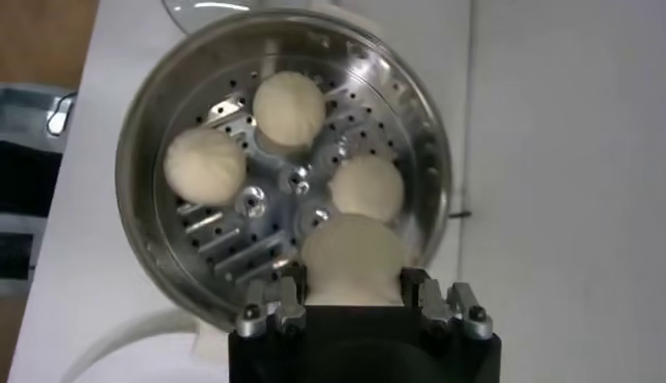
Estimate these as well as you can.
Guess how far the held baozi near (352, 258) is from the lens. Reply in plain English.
21.8 cm from the camera.
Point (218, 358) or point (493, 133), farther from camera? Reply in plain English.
I'd go with point (493, 133).
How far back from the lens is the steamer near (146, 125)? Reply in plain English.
I'd say 30.7 cm.
